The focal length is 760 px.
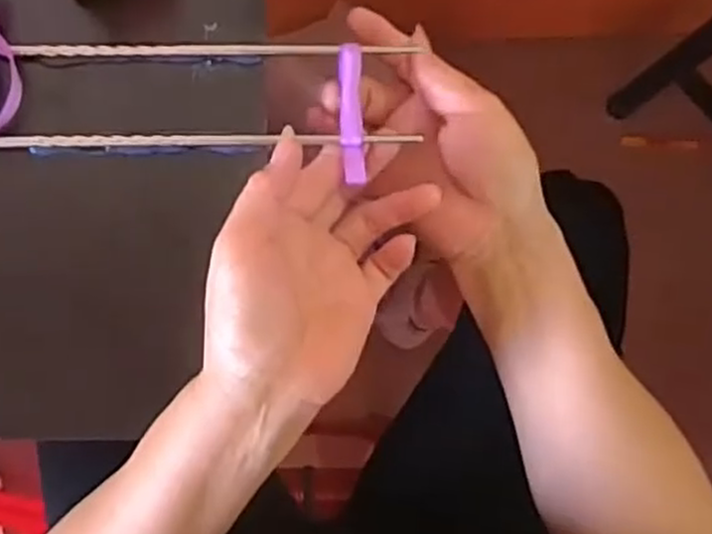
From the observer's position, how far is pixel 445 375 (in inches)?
27.54

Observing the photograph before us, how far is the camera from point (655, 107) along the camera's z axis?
139.8 centimetres

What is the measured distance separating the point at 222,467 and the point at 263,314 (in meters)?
0.078

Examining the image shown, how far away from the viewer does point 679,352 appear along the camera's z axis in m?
1.576

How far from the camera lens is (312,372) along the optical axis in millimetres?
341

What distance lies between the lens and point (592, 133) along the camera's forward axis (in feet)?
5.065

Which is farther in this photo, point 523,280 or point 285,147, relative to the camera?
point 523,280

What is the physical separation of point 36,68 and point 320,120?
6.03 inches

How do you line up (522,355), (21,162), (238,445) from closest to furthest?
(238,445), (21,162), (522,355)

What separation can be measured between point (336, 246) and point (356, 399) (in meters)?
0.899

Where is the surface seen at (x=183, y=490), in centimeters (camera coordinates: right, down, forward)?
(-8.0, 10.4, 34.2)

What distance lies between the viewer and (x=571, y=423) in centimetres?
42.0

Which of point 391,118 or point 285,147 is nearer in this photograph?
point 285,147

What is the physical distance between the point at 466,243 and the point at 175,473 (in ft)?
0.634

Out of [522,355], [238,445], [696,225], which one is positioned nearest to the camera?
[238,445]

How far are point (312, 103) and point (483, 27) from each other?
0.847 metres

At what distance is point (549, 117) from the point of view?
1.593 metres

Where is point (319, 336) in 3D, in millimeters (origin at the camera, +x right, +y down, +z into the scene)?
(-18, 32, 349)

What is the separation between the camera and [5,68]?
37.7 centimetres

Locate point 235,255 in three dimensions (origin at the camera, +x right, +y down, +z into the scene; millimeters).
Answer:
(-52, -5, 326)

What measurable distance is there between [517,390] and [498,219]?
9.7 centimetres

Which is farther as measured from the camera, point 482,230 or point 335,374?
point 482,230

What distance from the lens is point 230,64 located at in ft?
1.321
